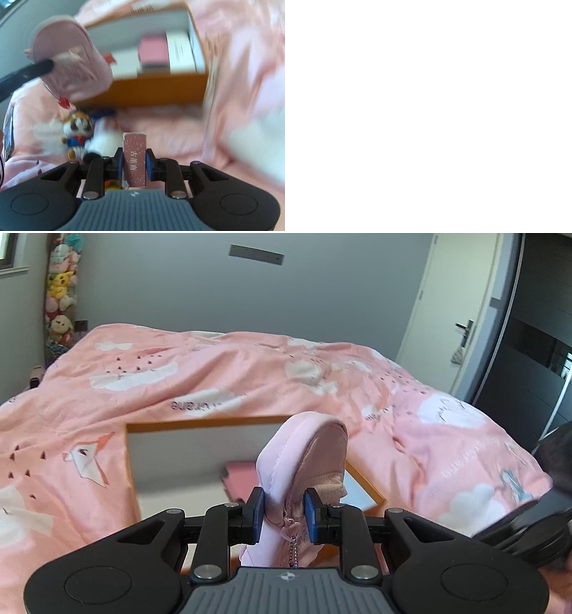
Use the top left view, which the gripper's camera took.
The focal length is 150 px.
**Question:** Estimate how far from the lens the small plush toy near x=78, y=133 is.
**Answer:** Approx. 27.6 cm.

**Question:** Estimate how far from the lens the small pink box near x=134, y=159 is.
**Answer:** Approx. 12.1 cm.

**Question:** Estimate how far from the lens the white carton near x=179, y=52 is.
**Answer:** Approx. 32.4 cm.

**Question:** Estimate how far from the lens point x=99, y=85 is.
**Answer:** Approx. 19.8 cm.

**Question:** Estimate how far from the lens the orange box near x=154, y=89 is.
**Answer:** Approx. 25.8 cm.

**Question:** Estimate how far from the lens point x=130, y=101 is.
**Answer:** Approx. 29.8 cm.

